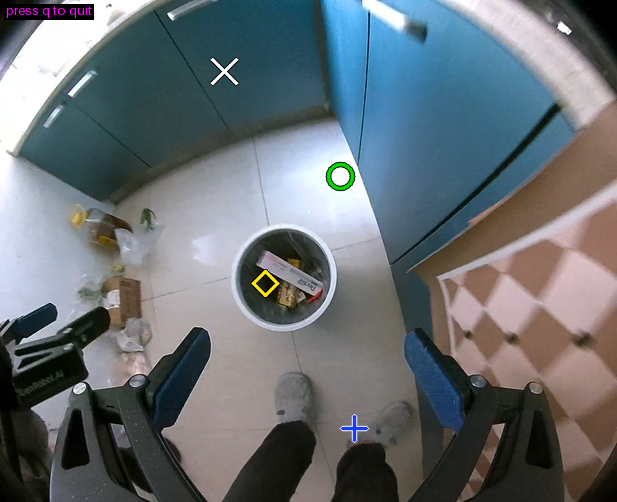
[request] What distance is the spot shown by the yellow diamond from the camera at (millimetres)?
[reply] 676 mm
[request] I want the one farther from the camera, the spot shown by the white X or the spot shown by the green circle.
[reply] the spot shown by the green circle
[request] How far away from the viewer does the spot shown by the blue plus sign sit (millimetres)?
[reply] 669 mm
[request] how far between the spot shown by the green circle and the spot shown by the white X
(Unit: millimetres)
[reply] 559 mm
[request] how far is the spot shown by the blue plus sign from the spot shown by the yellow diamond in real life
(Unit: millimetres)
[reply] 594 mm
